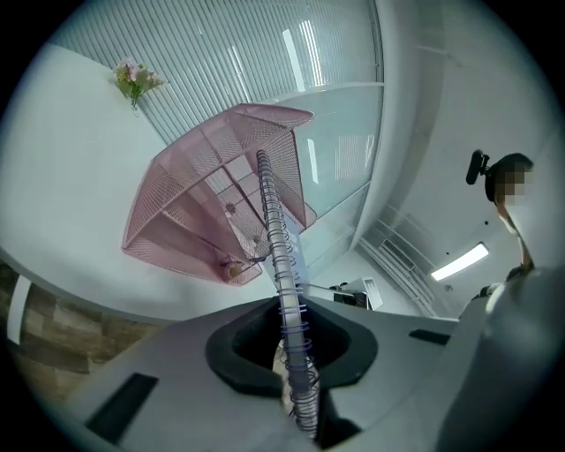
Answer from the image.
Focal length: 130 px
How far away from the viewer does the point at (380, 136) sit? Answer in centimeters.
99.1 centimeters
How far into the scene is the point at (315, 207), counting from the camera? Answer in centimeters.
121.6 centimeters
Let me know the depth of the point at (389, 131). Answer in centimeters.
100.4 centimeters
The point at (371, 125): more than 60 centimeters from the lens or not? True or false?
true
